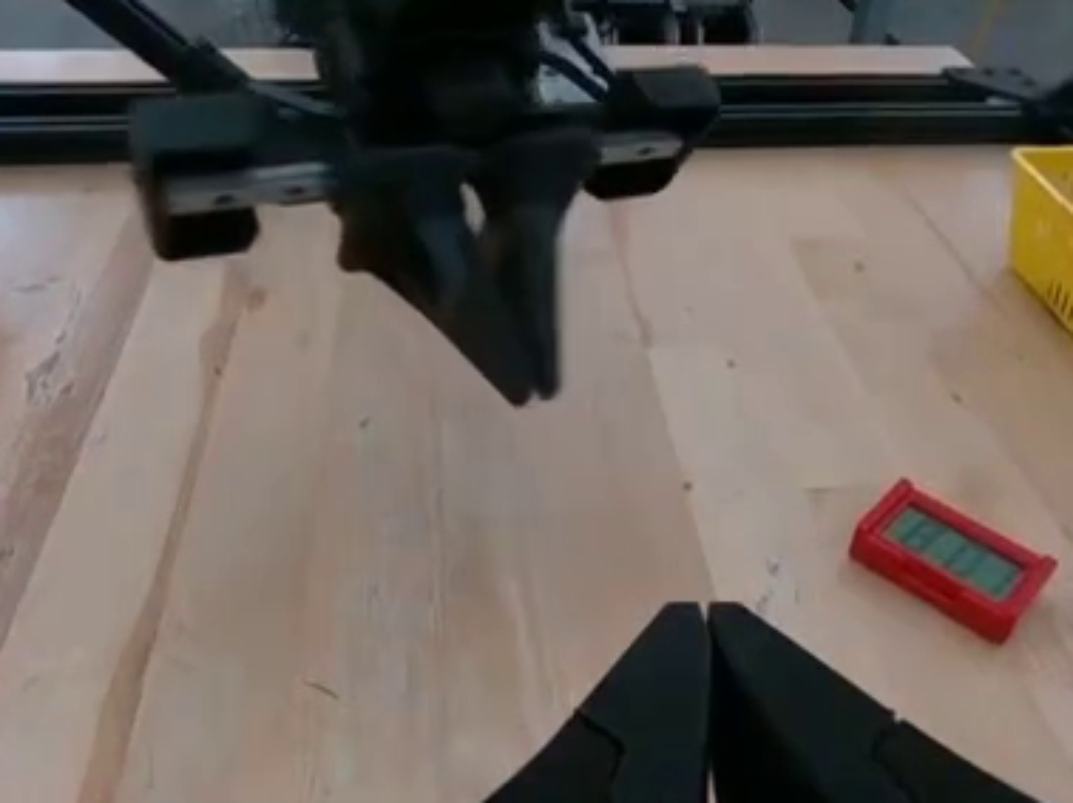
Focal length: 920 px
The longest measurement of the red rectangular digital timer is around 0.061 metres.
